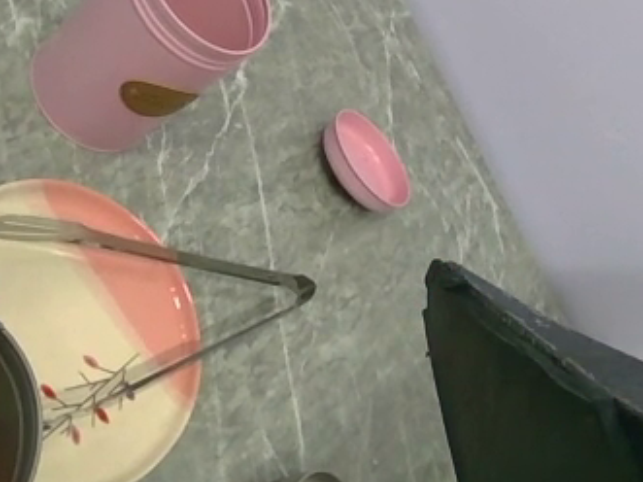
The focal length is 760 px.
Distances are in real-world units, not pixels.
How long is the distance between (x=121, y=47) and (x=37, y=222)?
131mm

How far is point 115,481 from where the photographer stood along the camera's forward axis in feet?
1.566

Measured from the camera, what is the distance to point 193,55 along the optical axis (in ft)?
1.531

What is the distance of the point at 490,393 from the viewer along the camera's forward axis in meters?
0.116

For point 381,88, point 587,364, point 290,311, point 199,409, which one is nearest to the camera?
point 587,364

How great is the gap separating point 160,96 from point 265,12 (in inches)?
3.67

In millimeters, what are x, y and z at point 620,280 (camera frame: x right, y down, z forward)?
(367, 47, 991)

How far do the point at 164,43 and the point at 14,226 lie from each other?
0.156 metres

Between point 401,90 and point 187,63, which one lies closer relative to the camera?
point 187,63

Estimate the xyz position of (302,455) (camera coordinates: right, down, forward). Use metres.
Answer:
(-0.017, 0.167, 0.609)

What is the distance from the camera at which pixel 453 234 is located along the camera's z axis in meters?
0.877

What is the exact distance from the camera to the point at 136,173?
583 mm

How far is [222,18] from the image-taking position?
1.760 feet

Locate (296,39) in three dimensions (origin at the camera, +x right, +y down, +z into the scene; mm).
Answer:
(-27, -212, 792)

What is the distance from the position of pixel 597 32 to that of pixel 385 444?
1.826 feet

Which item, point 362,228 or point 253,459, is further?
point 362,228

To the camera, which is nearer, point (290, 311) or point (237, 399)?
point (237, 399)

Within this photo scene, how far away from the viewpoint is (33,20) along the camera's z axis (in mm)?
559

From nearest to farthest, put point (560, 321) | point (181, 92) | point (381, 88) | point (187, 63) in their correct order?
point (187, 63)
point (181, 92)
point (381, 88)
point (560, 321)

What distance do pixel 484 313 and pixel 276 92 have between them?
0.643 meters

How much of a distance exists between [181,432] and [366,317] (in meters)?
0.249

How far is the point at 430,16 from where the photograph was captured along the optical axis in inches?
40.56

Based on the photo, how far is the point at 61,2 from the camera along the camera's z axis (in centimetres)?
58.4
